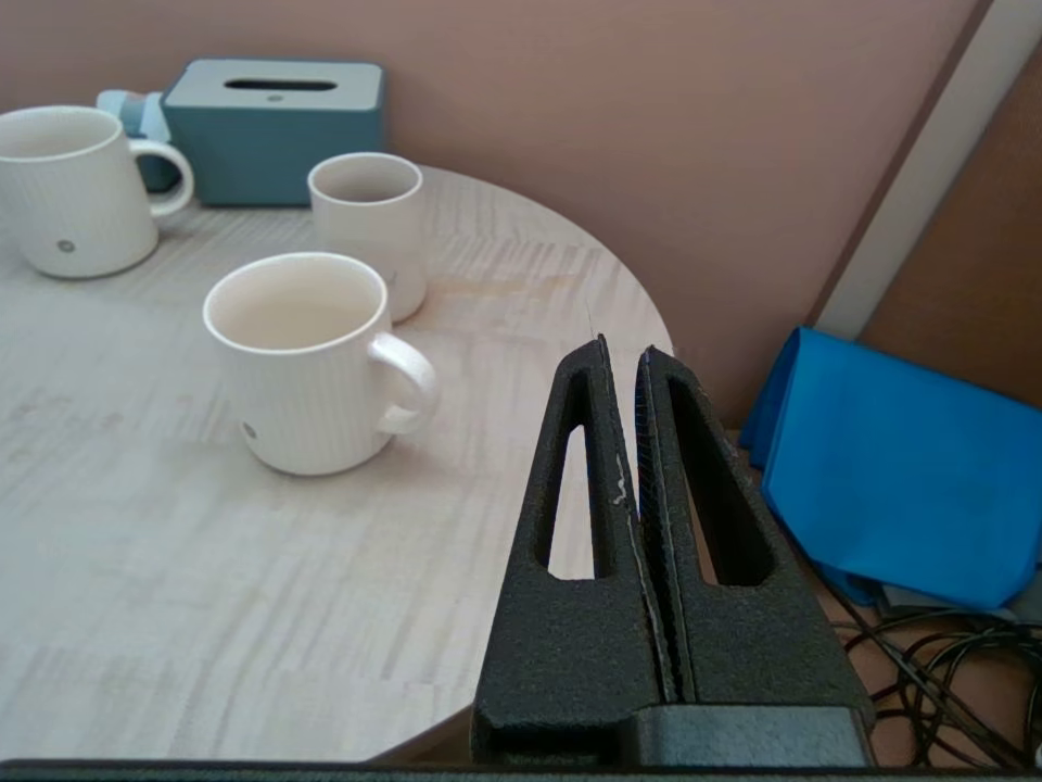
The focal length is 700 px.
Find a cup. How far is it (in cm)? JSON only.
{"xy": [306, 402], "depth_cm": 34.4}
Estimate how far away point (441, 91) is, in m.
0.659
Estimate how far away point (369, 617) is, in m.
0.332
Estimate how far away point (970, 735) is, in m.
0.587
